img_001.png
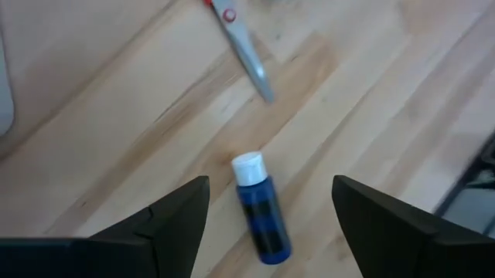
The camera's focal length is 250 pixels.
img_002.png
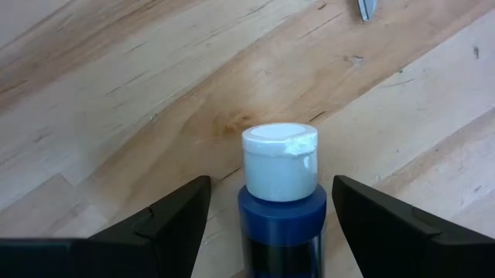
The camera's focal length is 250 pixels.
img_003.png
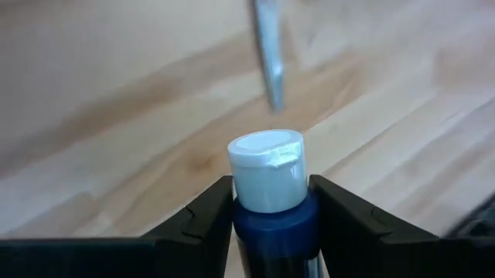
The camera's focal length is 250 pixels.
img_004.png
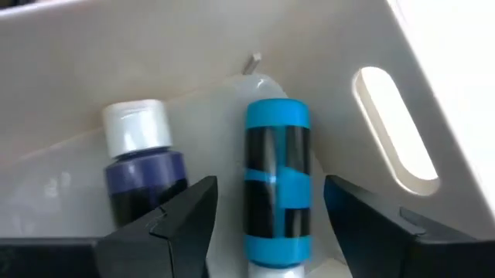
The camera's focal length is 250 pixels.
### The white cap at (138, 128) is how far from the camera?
10.3 centimeters

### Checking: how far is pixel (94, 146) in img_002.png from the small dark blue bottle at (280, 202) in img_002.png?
7.3 centimeters

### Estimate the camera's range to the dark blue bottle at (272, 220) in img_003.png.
7.9 centimeters

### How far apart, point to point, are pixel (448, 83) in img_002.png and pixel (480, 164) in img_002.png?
4.9 centimeters

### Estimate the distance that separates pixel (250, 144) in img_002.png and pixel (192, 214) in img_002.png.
3.1 centimeters

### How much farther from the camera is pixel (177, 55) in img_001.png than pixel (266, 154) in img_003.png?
12.5 centimeters

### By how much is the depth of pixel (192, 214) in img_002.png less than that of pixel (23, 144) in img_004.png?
2.5 centimeters

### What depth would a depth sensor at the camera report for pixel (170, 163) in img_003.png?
16.4 centimeters

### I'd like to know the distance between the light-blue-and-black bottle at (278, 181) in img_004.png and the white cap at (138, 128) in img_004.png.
6.2 centimeters

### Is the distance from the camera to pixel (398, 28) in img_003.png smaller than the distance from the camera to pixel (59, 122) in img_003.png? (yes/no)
no

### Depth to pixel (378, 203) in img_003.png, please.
24.8 centimeters

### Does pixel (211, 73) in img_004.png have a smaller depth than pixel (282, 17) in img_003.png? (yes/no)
yes

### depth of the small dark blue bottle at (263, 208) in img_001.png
20.9 centimeters

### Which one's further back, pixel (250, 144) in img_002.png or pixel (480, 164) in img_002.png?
pixel (480, 164) in img_002.png

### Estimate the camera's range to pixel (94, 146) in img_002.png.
9.4 centimeters

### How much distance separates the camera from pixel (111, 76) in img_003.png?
14.1 centimeters

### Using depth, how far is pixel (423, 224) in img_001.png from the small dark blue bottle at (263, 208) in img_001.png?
15.3 centimeters

